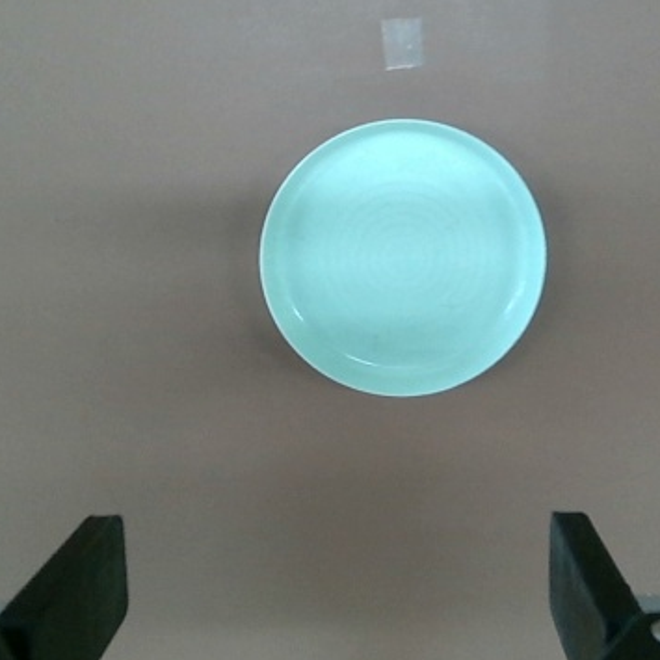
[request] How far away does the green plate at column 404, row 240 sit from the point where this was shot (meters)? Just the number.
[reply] 0.475
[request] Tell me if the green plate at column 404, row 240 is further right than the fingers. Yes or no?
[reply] Yes
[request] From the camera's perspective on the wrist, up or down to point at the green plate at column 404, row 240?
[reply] up
